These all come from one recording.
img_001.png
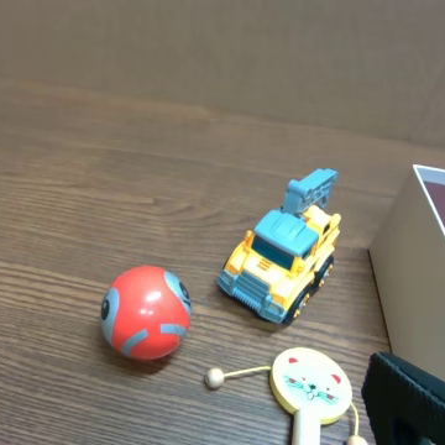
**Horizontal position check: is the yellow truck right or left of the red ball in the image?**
right

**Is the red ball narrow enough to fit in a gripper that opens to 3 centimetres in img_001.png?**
nope

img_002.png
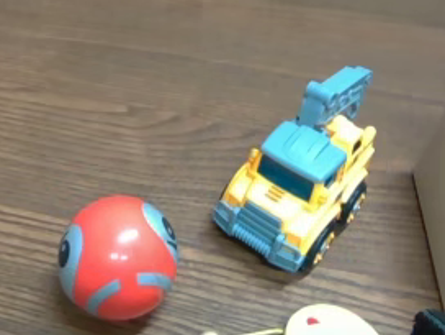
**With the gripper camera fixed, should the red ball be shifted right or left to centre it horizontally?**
right

